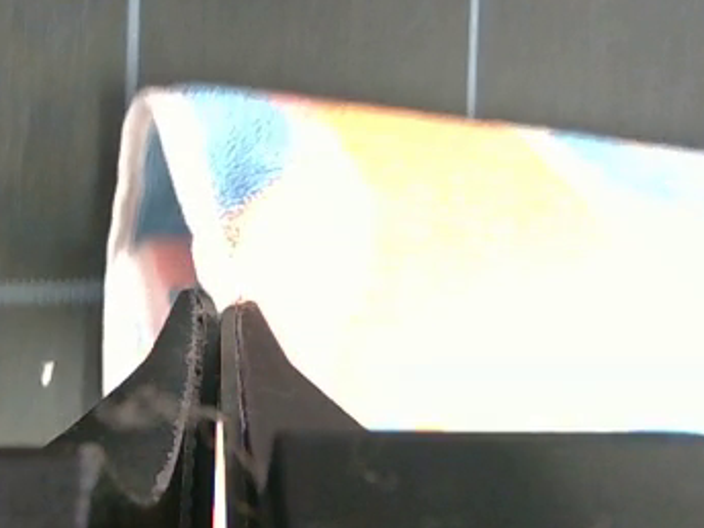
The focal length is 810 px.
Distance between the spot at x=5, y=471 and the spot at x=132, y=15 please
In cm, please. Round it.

roughly 18 centimetres

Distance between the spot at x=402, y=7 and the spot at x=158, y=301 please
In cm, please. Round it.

roughly 11 centimetres

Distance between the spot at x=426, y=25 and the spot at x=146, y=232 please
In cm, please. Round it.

roughly 11 centimetres

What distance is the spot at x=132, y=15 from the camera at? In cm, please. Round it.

That's 19 centimetres.

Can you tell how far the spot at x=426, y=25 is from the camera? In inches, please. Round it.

9 inches.

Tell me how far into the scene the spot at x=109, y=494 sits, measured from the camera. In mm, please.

39 millimetres.

